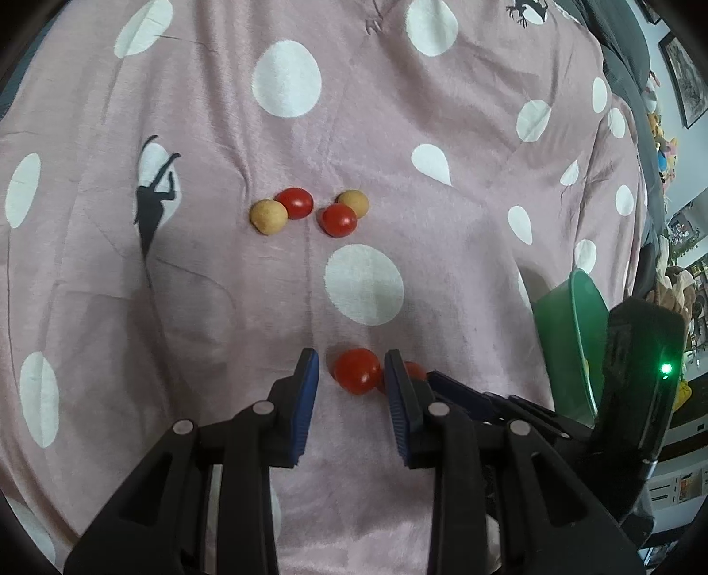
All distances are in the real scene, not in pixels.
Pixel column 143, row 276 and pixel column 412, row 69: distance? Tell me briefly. approx 11.7 inches
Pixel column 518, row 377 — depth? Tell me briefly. About 8.6 inches from the camera.
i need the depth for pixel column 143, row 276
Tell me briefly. Somewhere near 5.6 inches.
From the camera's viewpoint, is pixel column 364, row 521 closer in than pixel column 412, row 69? Yes.
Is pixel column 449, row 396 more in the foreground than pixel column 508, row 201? Yes.
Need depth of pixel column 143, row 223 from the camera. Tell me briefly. Around 4.5 inches.
